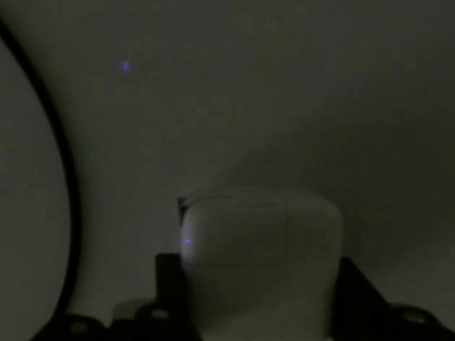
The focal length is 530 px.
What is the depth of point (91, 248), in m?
0.19
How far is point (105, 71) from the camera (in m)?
0.17
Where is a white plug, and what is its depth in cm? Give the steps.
Location: (263, 256)
Edge pixels: (182, 266), (337, 272)
Size in pixels = √((337 − 182)² + (272 − 266)²) = 155 px
Physical size ≈ 4.4 cm
Distance from the camera = focal length × physical size ÷ size in pixels = 530 × 4.4 ÷ 155 = 15.0 cm
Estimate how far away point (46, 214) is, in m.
0.18
